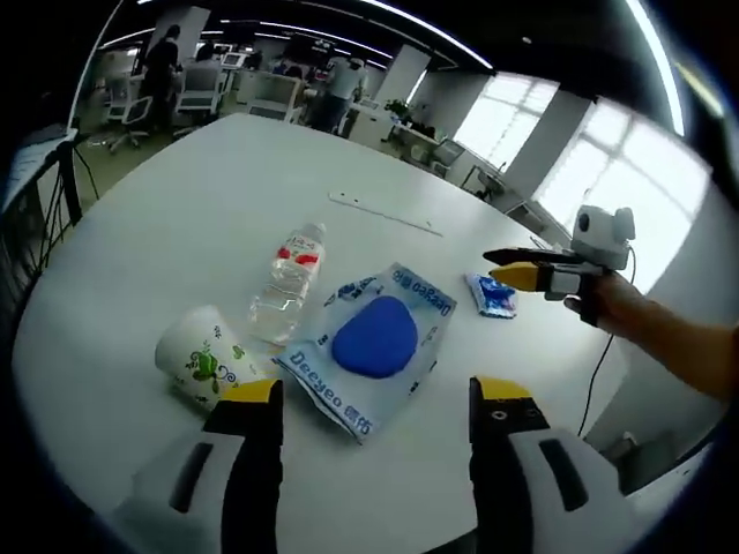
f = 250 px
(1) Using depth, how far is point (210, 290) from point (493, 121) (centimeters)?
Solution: Estimated: 444 centimeters.
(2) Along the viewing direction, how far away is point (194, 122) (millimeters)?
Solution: The depth is 1718 millimeters.
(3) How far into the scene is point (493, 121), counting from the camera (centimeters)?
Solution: The depth is 314 centimeters.
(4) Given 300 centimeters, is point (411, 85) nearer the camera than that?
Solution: No
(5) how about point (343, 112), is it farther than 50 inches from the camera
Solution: Yes
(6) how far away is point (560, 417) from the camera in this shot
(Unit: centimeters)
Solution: The depth is 30 centimeters.
